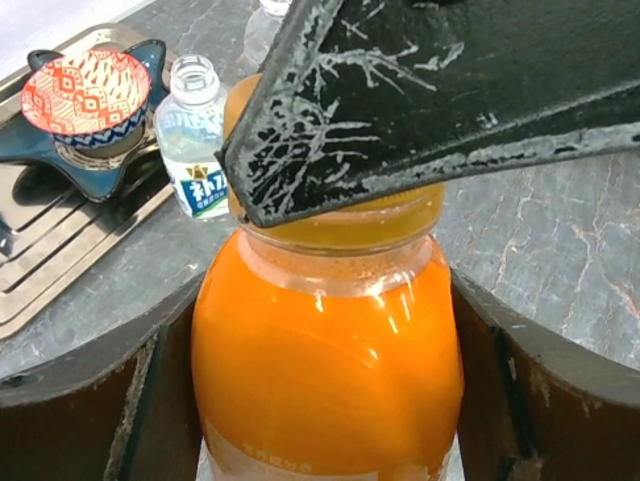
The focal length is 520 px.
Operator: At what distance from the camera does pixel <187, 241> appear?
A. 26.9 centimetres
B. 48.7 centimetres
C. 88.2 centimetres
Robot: B.
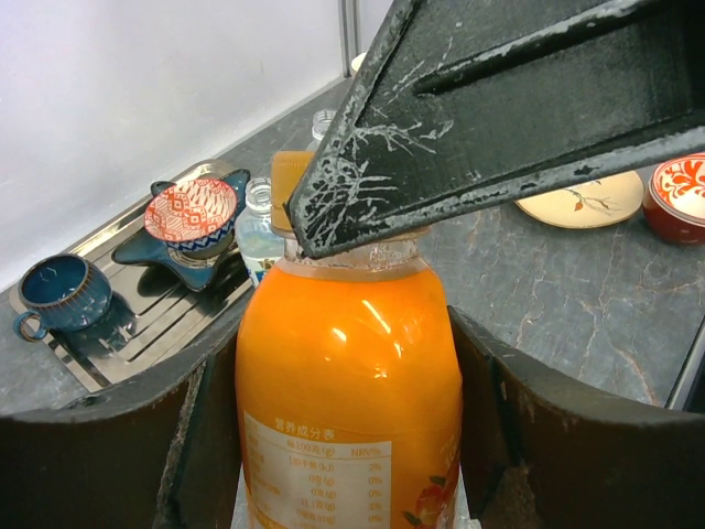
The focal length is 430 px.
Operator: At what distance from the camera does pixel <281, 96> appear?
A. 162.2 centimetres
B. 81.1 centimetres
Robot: B.
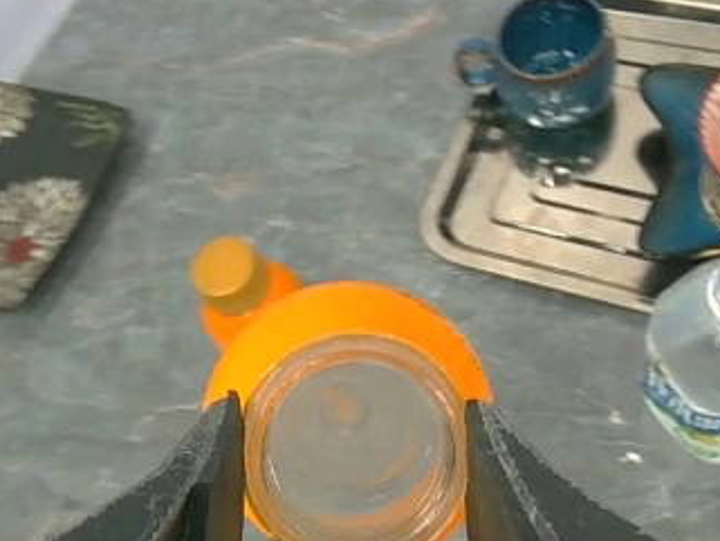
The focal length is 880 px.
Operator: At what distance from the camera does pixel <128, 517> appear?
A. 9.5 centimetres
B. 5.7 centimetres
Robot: A.
